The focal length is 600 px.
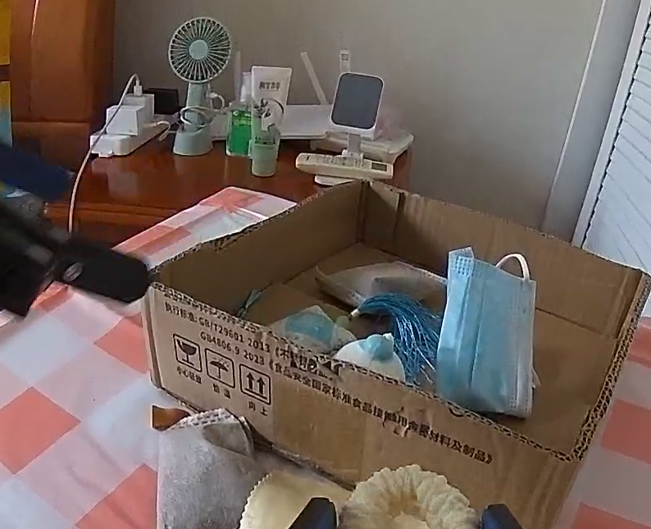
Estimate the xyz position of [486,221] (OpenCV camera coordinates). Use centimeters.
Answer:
(12.5, -3.5, 47.2)

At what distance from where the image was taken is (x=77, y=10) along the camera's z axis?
0.866 meters

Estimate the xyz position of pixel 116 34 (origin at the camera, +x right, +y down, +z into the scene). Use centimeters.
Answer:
(-40.5, -44.7, 107.6)

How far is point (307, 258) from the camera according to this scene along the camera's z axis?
1.577 feet

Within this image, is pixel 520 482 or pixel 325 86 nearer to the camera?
pixel 520 482

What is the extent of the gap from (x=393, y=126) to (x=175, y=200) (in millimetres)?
463

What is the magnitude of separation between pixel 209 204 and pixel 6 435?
35.1cm

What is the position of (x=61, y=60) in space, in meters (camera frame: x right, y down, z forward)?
(-0.427, -0.339, 0.891)

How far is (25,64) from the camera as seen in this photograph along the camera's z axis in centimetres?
89.6

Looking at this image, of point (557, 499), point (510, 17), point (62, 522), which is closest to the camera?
point (557, 499)

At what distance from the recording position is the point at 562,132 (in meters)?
1.048

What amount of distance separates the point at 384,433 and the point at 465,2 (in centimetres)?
90.9

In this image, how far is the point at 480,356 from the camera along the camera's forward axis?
335 mm

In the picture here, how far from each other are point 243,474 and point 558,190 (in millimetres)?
963

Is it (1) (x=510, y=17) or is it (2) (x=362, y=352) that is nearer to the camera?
(2) (x=362, y=352)

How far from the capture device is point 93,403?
0.355 meters

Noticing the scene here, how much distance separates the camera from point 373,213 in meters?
0.523

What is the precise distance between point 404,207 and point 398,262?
51mm

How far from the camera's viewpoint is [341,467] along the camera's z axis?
0.296m

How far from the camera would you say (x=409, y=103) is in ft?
3.526

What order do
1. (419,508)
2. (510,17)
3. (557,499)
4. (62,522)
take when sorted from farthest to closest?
1. (510,17)
2. (62,522)
3. (557,499)
4. (419,508)

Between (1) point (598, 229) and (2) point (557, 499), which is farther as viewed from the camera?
(1) point (598, 229)

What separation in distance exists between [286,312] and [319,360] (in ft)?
0.474
